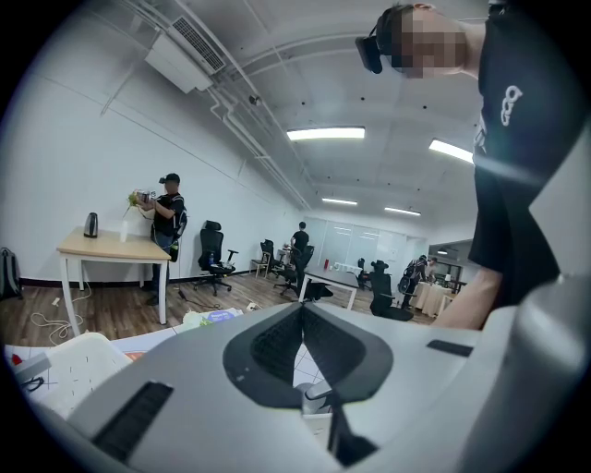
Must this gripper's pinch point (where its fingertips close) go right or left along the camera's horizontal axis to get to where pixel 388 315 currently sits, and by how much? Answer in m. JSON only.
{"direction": "right", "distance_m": 1.256}

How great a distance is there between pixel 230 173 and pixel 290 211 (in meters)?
3.11

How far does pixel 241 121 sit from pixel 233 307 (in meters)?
3.21

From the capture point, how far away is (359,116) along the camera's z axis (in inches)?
80.55

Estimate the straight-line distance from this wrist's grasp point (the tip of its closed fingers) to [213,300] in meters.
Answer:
2.40

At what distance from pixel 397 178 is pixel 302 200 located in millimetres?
3225

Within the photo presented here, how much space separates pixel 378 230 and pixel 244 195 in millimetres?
4758

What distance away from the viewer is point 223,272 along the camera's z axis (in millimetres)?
2140

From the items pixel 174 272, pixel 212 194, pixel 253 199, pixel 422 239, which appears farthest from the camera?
pixel 422 239

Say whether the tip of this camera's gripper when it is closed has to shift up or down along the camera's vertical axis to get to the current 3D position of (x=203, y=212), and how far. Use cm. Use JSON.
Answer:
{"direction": "up", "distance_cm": 47.4}

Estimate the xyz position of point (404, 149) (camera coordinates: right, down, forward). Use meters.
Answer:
(2.402, -1.962, 2.415)

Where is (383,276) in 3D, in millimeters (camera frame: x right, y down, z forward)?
(1457, 712, 2142)

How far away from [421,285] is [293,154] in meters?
5.11

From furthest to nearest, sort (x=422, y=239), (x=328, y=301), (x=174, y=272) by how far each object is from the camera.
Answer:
(x=422, y=239)
(x=328, y=301)
(x=174, y=272)

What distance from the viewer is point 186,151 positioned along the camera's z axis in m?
1.63

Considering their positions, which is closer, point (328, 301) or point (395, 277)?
point (328, 301)

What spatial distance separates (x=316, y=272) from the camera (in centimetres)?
220.1

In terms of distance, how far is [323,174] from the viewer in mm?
4575

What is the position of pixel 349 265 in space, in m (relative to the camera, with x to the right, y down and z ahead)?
(1.835, 1.100, 4.854)

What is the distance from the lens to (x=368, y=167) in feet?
11.59

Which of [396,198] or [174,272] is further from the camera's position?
[396,198]

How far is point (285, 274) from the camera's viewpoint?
9.886 ft

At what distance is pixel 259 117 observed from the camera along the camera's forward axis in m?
2.15

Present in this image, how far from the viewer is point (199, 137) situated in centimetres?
174.6

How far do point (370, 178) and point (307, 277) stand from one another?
3.87 m

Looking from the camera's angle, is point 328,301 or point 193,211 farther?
point 328,301

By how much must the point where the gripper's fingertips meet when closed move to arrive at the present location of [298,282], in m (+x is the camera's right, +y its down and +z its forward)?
(-0.013, 0.744, 2.194)
